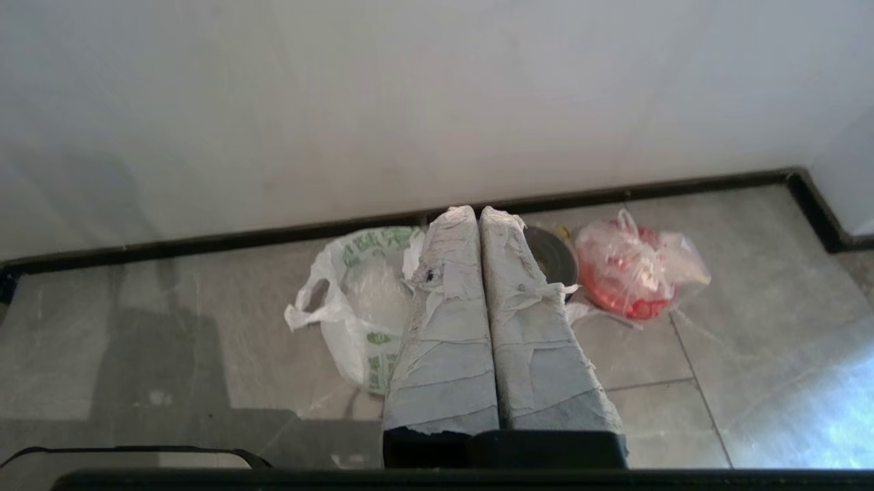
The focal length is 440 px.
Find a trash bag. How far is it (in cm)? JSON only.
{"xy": [644, 271], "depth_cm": 71.9}
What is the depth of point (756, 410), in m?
0.703
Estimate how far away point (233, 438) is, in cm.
69.9
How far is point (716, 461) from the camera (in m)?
0.678
